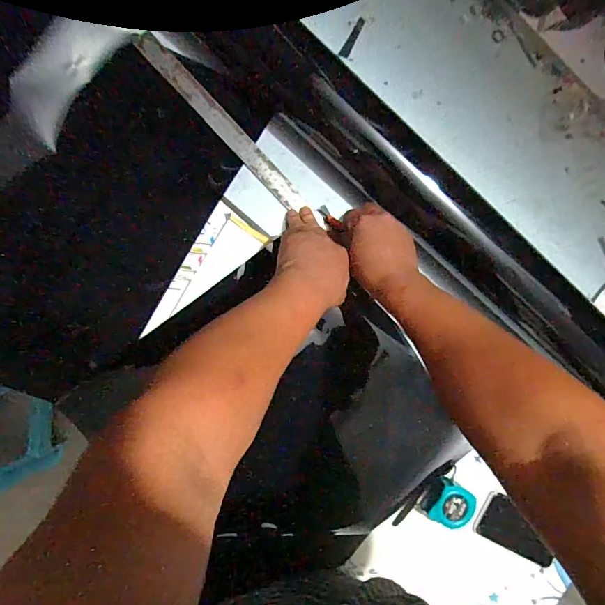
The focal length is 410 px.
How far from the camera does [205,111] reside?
56.1cm

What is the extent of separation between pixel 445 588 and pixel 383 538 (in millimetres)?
129

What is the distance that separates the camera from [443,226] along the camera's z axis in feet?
1.852

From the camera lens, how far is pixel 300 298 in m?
0.405

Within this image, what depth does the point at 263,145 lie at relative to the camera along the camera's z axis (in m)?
0.575

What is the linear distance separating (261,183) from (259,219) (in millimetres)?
51

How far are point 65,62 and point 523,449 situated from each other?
64.7 centimetres

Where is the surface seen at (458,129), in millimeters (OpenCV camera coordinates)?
(241, -267, 637)

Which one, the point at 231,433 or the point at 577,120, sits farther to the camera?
the point at 577,120

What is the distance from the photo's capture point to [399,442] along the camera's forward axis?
2.094 feet

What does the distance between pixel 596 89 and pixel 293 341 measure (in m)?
0.667

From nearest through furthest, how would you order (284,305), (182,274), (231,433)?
(231,433) < (284,305) < (182,274)

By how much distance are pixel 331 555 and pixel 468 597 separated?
0.825ft

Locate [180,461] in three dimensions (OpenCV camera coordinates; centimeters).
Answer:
(-7.2, 9.3, 24.3)

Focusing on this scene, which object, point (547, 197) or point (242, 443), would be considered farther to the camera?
point (547, 197)

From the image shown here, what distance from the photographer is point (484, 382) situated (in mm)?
350

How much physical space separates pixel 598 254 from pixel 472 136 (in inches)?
11.25

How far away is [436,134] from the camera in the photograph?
24.72 inches

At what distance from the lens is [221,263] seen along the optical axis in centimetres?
56.3

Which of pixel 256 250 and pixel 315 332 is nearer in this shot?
pixel 256 250

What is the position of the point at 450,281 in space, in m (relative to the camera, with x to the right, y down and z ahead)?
(0.218, -0.031, 0.607)

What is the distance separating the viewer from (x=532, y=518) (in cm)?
30.1

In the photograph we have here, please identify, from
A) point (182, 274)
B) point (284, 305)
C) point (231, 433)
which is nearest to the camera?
point (231, 433)
